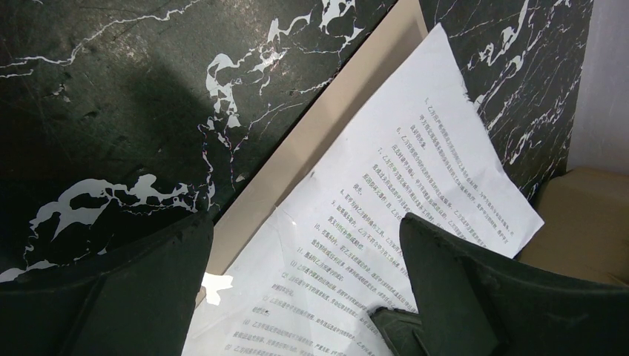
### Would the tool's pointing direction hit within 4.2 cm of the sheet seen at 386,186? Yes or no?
no

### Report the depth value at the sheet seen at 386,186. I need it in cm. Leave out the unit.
23

